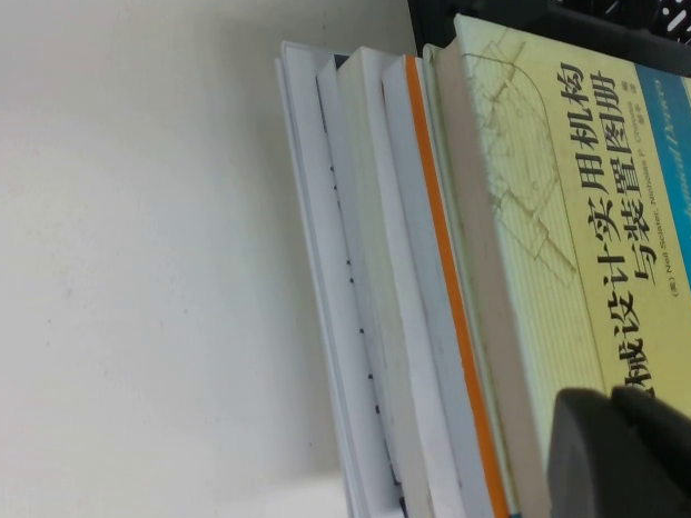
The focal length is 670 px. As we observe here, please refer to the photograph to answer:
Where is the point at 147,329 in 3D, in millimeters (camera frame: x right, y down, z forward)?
(-86, 31, 291)

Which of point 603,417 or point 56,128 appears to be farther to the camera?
point 56,128

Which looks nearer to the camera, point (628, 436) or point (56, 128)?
point (628, 436)

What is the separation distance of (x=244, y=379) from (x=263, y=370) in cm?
1.0

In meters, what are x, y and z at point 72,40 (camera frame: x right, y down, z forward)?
(-0.123, -0.099, 0.305)

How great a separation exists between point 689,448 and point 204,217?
0.852ft

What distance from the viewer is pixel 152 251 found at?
30.1 cm

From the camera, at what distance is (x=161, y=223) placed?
1.007 ft

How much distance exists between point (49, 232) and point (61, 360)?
5.3cm

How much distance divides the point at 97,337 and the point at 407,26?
0.269 metres

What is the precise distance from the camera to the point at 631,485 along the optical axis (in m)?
0.080

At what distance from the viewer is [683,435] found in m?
0.093

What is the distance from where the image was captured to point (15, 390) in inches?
10.19

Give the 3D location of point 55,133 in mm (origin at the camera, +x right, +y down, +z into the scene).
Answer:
(-125, -54, 291)

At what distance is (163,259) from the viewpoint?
30.2cm

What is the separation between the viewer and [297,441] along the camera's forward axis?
0.314 metres

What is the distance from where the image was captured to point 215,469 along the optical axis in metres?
0.291

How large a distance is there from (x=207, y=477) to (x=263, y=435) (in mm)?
31

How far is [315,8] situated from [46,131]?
0.565 ft

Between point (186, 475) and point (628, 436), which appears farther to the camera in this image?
point (186, 475)

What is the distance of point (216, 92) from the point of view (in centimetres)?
33.9
